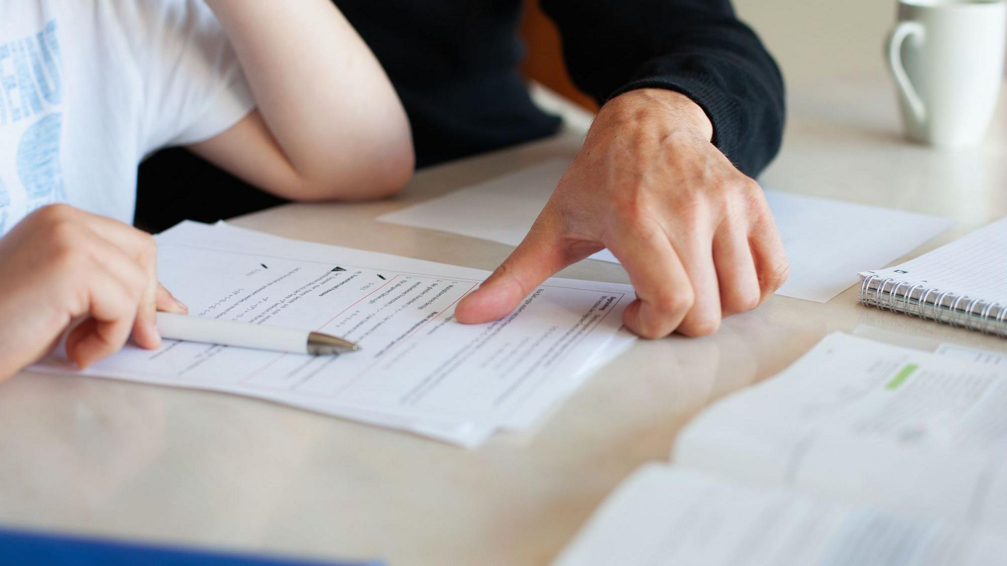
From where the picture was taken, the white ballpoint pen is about 591mm away.
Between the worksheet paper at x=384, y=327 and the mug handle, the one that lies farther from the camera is the mug handle.
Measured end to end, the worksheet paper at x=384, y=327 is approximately 272mm.
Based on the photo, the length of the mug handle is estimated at 75mm.
